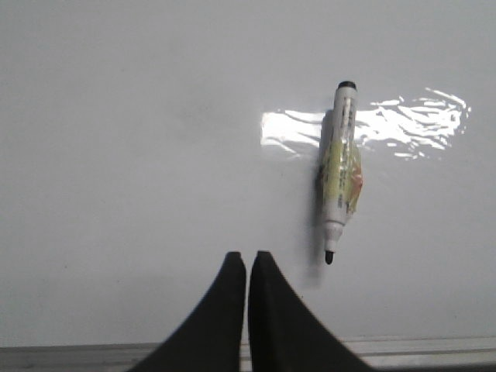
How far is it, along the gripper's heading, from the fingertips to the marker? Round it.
About 14 cm, forward only.
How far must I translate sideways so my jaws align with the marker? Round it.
I'd say 6 cm to the right.
